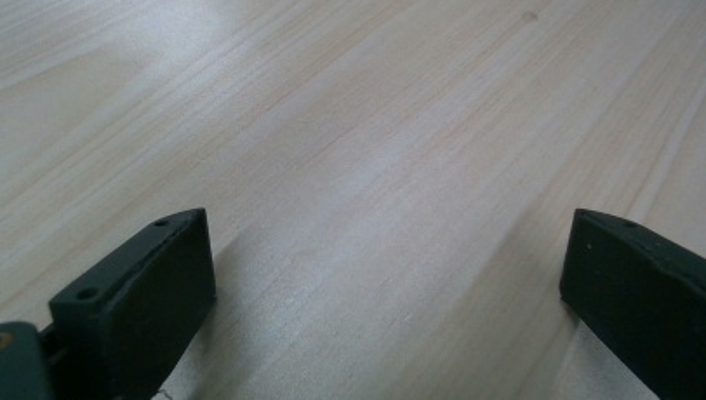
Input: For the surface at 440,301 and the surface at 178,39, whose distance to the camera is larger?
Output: The surface at 178,39
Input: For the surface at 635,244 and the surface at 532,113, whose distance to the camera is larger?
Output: The surface at 532,113
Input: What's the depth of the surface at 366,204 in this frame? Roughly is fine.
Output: 11 centimetres
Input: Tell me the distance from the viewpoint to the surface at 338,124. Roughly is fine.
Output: 13 centimetres
